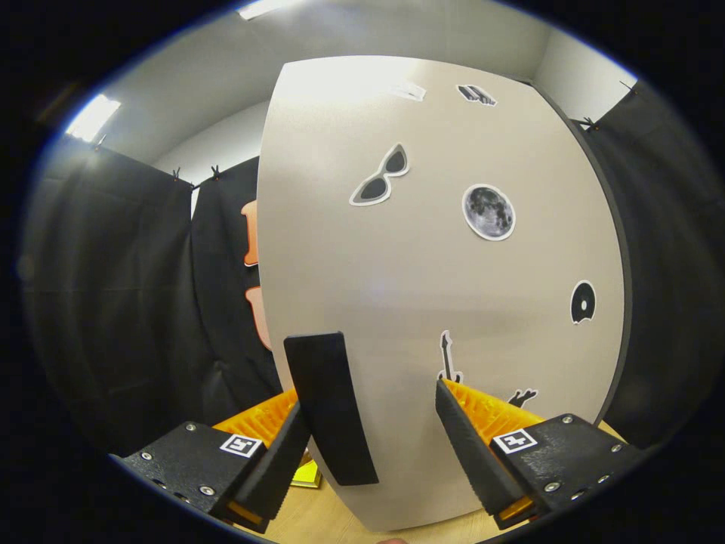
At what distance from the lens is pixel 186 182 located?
0.901m

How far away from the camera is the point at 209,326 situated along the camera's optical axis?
82.4cm

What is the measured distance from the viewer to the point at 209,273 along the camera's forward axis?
86.7 cm

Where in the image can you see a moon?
(487, 211)

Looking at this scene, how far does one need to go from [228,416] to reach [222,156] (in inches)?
59.27

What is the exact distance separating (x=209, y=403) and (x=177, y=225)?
0.847m

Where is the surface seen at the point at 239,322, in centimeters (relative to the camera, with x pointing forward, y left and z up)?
(83.4, 46.5, -21.0)

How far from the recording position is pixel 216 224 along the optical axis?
2.945 ft

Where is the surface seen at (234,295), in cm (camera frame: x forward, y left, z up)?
(84.5, 48.6, -9.4)

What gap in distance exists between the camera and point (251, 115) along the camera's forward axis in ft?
3.787

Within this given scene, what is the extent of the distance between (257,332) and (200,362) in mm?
302

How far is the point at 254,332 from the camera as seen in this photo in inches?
32.23

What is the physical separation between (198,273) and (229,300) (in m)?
0.209

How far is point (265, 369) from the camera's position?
2.649 ft

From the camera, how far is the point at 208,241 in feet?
2.911
